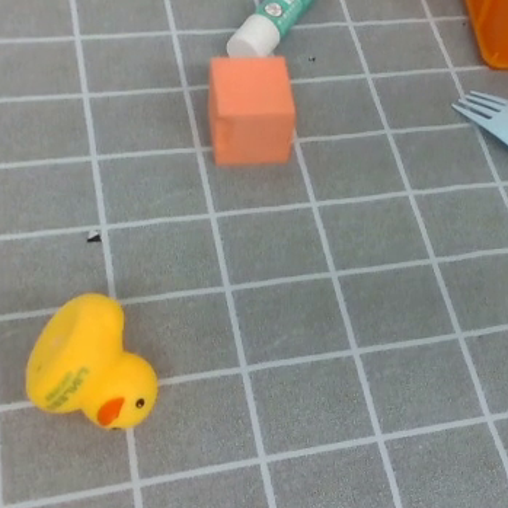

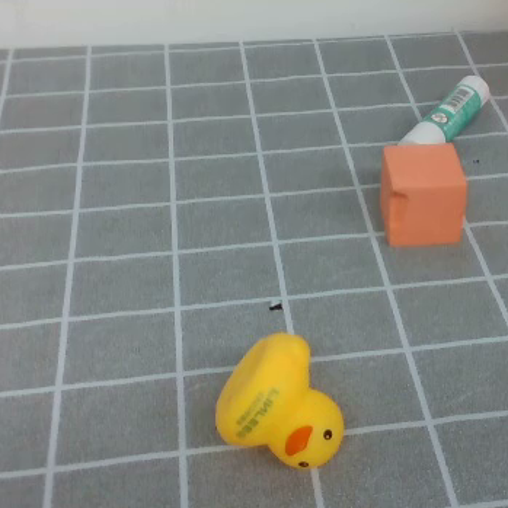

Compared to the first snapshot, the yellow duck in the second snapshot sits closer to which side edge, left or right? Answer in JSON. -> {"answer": "right"}
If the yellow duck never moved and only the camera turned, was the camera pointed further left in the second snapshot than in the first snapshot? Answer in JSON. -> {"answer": "yes"}
